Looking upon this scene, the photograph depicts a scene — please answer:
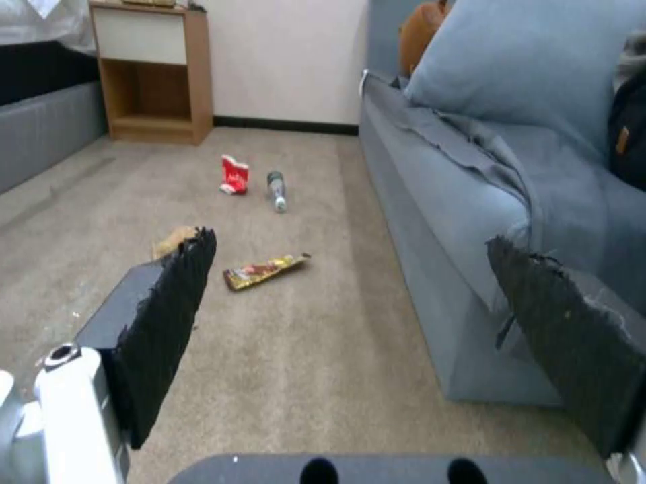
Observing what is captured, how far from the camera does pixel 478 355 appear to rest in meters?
0.537

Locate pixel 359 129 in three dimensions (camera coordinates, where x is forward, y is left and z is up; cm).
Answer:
(176.7, -19.8, 46.2)

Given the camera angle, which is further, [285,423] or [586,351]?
[285,423]

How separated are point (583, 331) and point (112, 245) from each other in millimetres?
1010

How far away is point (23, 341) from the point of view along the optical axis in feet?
2.007

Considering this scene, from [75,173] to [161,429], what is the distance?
106.0 centimetres

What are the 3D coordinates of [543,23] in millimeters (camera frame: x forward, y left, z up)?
(710, -483, 362)

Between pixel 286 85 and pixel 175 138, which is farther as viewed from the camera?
pixel 286 85

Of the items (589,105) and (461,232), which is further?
(589,105)

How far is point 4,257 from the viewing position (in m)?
0.796

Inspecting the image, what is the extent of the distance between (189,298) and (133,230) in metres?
0.983

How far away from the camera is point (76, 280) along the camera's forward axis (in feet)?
2.469

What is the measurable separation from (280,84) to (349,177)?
2.291 feet

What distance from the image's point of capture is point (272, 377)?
596mm

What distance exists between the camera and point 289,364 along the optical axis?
623 millimetres

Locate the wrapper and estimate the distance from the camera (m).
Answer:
(264, 270), 0.821 m

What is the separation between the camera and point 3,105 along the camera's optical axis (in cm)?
106.8

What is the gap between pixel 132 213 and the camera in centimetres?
101.3
